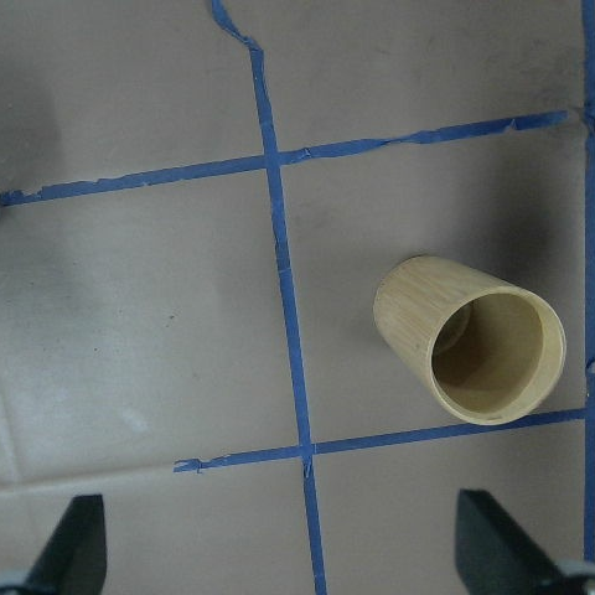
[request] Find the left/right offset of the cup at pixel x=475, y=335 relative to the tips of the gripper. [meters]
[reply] right 0.166 meters
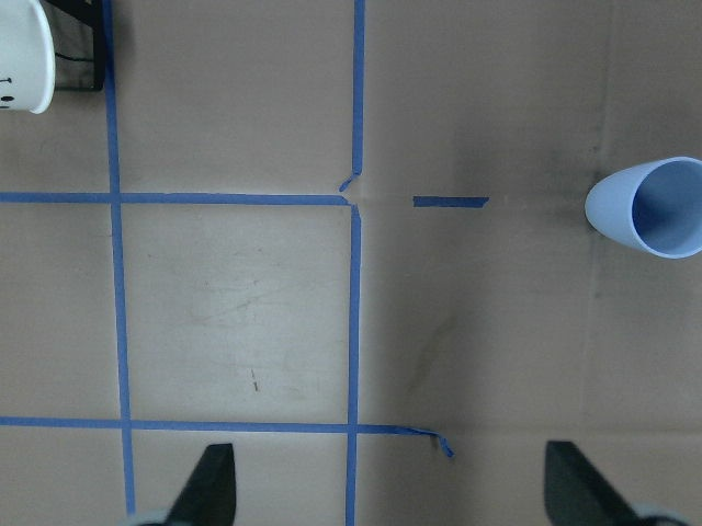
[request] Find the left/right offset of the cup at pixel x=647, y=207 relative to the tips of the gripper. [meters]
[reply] right 0.267 meters
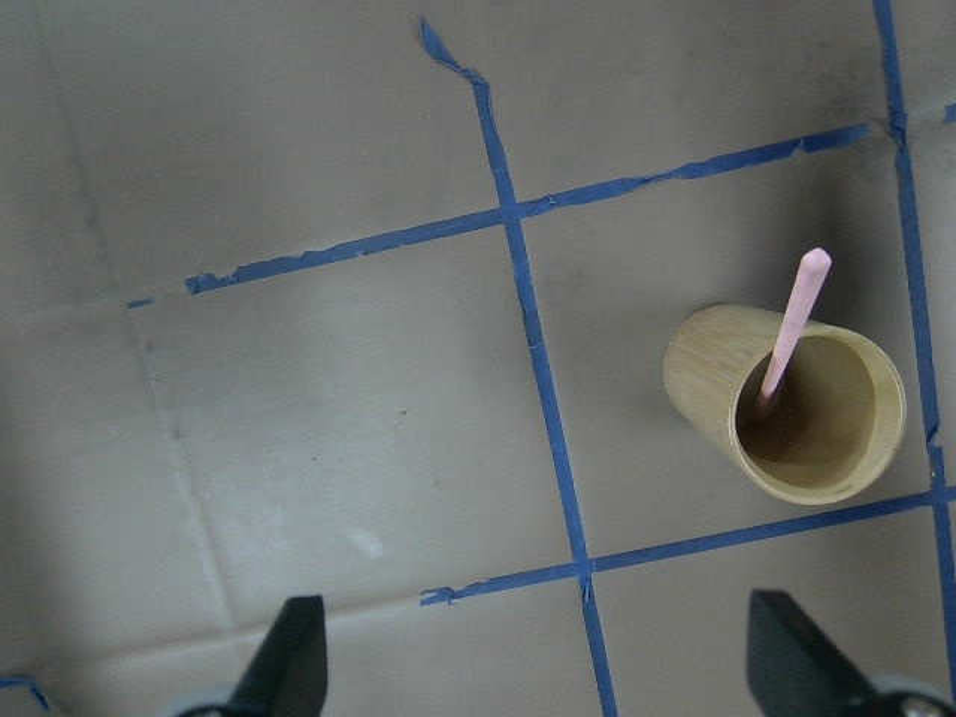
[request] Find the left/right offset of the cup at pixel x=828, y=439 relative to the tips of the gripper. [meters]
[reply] right 0.166 meters
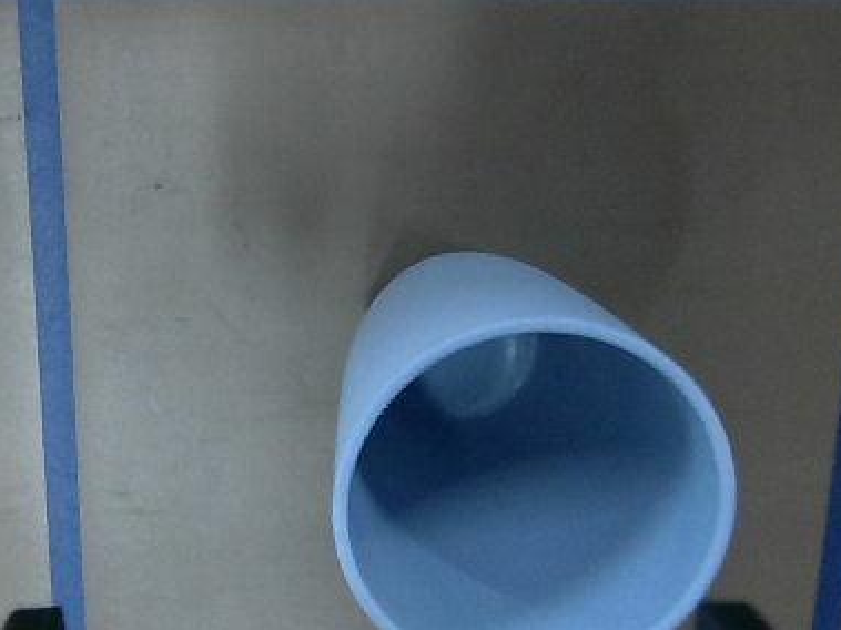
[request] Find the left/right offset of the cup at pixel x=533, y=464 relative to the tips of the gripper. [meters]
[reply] right 0.049 meters
